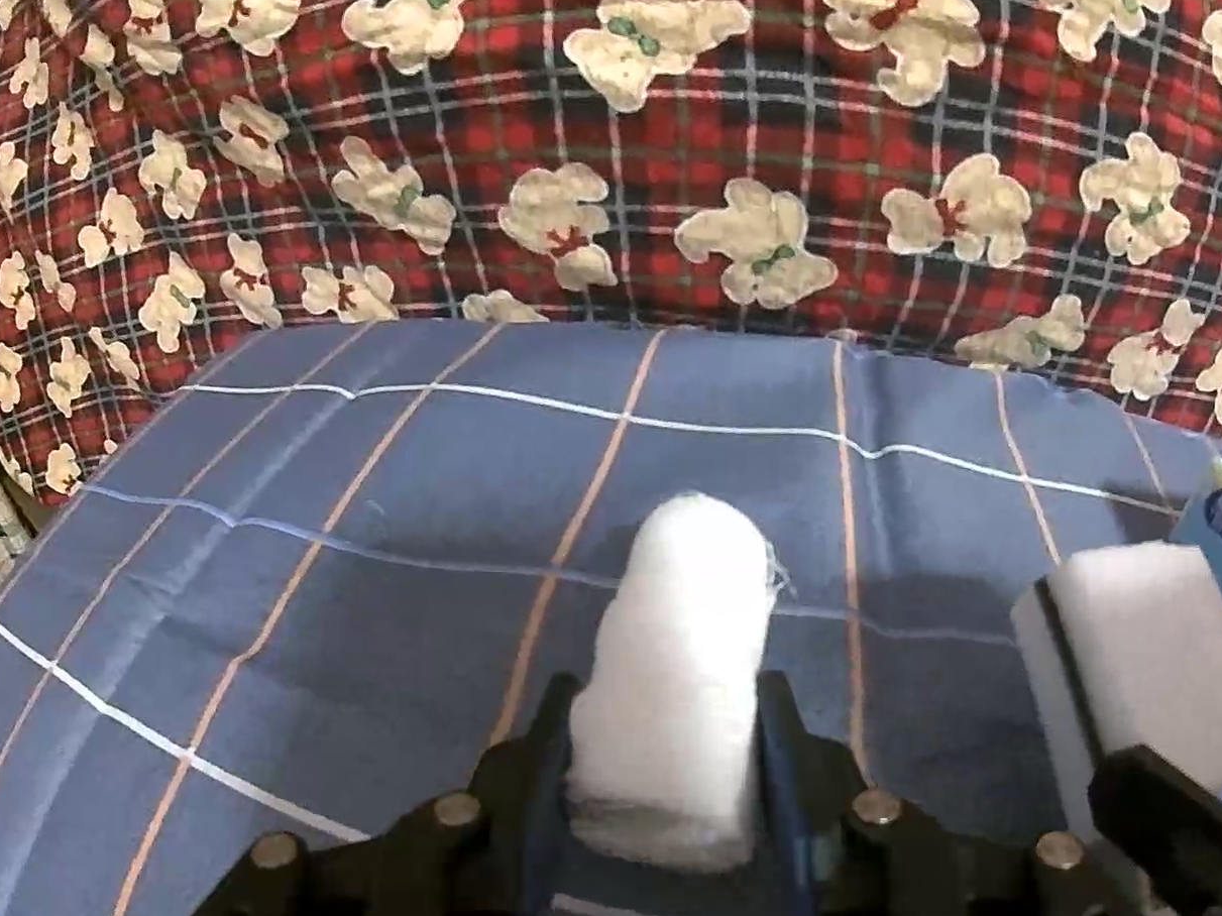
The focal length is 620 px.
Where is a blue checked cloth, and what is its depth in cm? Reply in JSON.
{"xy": [333, 576], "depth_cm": 18.0}
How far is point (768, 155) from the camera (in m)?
0.228
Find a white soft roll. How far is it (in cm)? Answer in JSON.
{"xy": [664, 717], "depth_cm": 9.9}
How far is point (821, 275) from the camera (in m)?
0.273
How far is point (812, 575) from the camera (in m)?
0.187
